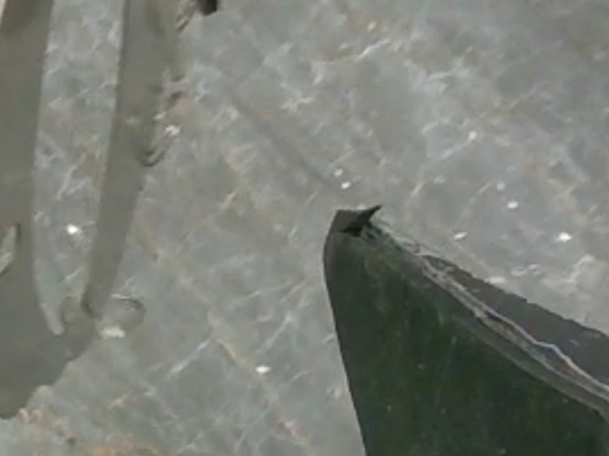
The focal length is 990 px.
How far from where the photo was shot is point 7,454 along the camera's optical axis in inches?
15.68

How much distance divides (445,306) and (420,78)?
0.430 meters

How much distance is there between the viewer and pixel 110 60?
1.648 feet

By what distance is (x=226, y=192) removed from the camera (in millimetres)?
477

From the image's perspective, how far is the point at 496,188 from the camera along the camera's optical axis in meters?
0.505

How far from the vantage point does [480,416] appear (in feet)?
0.344

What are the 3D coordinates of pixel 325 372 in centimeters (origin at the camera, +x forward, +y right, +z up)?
(44.3, 0.6, -6.1)

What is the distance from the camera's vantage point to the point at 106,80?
19.49 inches

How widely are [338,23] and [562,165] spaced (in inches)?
5.12

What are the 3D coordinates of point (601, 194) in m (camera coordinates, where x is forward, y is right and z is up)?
(0.514, 0.134, 0.018)

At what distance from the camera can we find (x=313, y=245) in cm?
47.2

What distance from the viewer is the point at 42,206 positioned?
1.494ft

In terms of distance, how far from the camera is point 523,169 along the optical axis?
20.19 inches

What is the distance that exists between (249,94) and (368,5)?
9.2 centimetres

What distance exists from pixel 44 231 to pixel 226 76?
0.422 feet

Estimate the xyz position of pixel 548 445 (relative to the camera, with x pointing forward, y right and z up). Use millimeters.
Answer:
(92, 19, -18)
